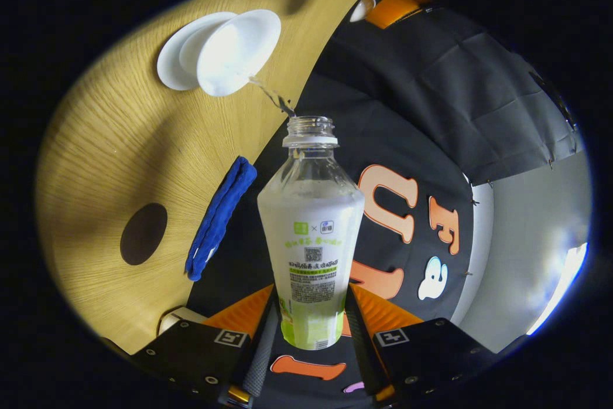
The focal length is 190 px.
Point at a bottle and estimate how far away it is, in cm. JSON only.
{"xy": [310, 200], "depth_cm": 6.2}
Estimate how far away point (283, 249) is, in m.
0.07
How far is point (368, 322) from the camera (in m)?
0.07
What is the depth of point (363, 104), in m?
0.58
